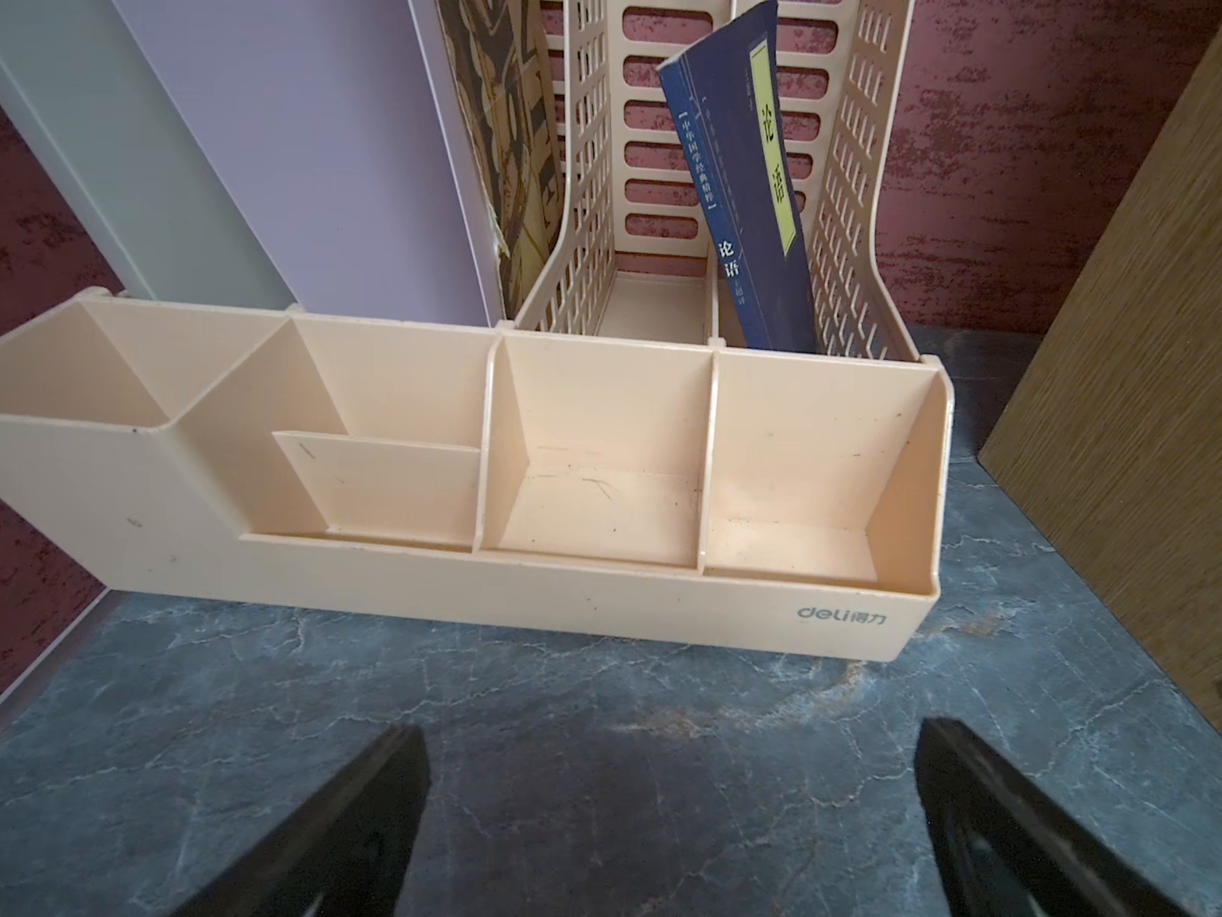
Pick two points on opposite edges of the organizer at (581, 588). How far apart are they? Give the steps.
Actual size ~ 10.6 cm
Opposite edges: (430, 618), (456, 326)
Size in the image = sqrt((456 - 430)**2 + (618 - 326)**2) = 293 px
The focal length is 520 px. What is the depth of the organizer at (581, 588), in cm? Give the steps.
Distance from the camera = focal length * actual size / size in the image = 520 * 10.6 / 293 = 18.8 cm
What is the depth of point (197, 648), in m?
0.201
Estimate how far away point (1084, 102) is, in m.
0.344
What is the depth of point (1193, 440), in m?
0.189
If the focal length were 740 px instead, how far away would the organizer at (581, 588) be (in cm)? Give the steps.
Distance from the camera = focal length * actual size / size in the image = 740 * 10.6 / 293 = 26.8 cm
